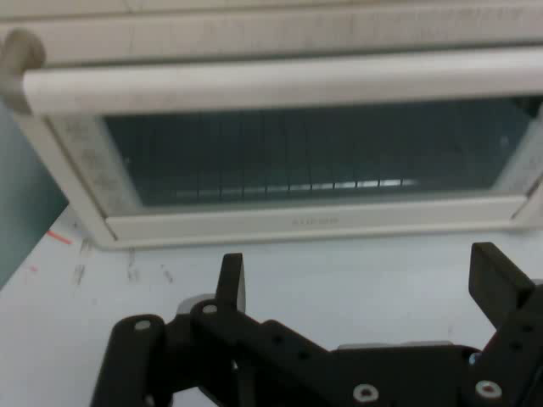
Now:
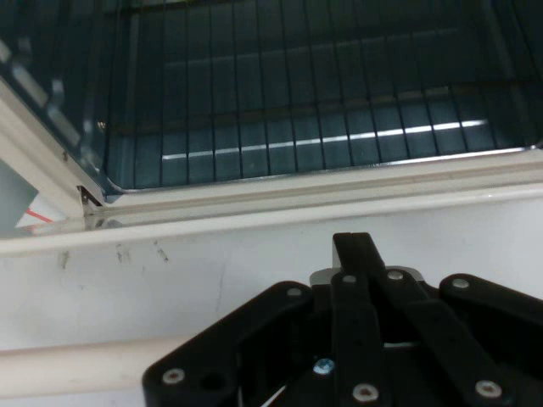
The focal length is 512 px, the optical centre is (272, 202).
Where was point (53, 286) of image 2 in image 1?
[67, 299]
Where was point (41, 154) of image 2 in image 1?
[87, 179]
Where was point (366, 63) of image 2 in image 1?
[349, 128]
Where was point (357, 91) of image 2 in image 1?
[341, 150]
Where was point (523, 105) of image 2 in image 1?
[474, 171]
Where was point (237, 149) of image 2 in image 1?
[239, 190]
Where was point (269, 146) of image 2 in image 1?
[266, 189]
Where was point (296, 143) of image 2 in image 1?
[289, 189]
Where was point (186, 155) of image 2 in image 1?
[195, 192]
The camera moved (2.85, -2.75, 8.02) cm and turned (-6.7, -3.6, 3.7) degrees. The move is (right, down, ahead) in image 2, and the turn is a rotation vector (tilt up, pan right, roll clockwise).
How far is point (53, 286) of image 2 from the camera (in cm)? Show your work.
Same point in image 1: (67, 299)
Lens distortion: small
With the camera's turn undone = (67, 299) rotated by (6.7, 3.6, -3.7) degrees = (111, 248)
Disparity in x = 111 − 53 = 58 px
Pixels from centre = 111 − 272 = -161 px
Depth = (focal length × move right − pixels from centre × move ahead) / disparity = (512 × 2.85 − (-161) × 8.02) / 58 = (1459.2 − (-1291.22)) / 58 = 2750.42 / 58 = 47.4 cm
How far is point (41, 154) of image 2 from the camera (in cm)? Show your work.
Same point in image 1: (87, 179)
Lens distortion: small
With the camera's turn undone = (87, 179) rotated by (6.7, 3.6, -3.7) degrees = (118, 130)
Disparity in x = 118 − 41 = 77 px
Pixels from centre = 118 − 272 = -154 px
Depth = (focal length × move right − pixels from centre × move ahead) / disparity = (512 × 2.85 − (-154) × 8.02) / 77 = (1459.2 − (-1235.08)) / 77 = 2694.28 / 77 = 35.0 cm
